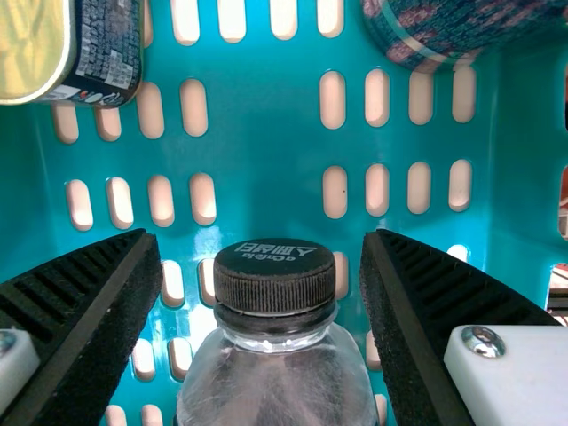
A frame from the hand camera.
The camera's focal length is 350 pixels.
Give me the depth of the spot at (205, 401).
3.9 in
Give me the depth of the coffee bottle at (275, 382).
3.8 in
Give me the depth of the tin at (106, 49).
4.1 in
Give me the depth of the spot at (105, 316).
3.1 in
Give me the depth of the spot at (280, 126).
5.5 in
